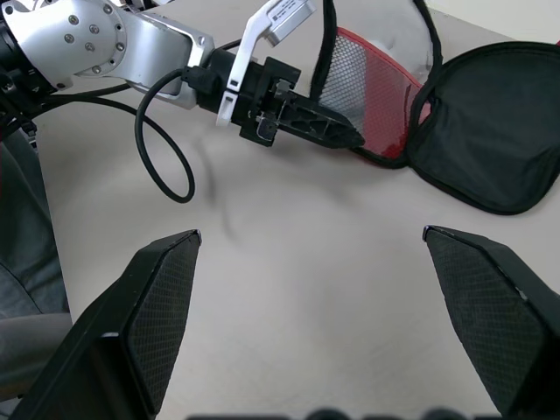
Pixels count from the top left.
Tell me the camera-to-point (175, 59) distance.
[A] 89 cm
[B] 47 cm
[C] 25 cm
C
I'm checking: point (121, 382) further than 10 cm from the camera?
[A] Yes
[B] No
B
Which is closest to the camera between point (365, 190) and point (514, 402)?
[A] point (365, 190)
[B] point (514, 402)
B
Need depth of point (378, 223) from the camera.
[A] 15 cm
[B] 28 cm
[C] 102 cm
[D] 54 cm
B
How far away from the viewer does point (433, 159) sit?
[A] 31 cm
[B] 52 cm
A
